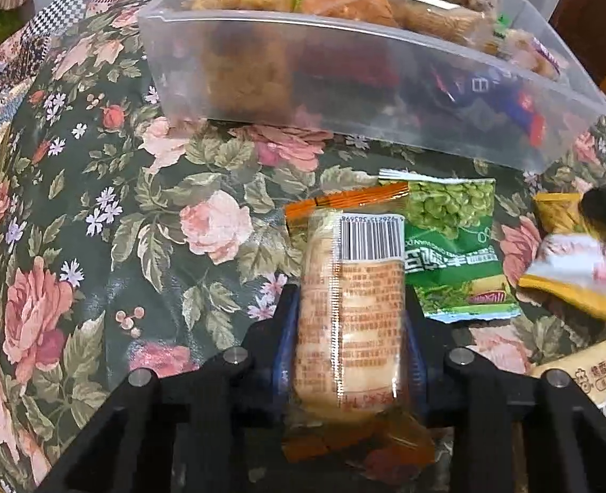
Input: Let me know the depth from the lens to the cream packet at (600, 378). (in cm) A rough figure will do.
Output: 8 cm
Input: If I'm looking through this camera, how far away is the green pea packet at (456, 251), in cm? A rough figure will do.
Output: 12 cm
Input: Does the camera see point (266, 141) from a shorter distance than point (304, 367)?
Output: No
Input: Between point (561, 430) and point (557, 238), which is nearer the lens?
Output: Point (561, 430)
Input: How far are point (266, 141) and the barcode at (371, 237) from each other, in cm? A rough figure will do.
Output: 9 cm
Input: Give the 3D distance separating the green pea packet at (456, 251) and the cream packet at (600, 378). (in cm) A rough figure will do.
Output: 8 cm
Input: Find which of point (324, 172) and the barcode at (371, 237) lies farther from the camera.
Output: Point (324, 172)
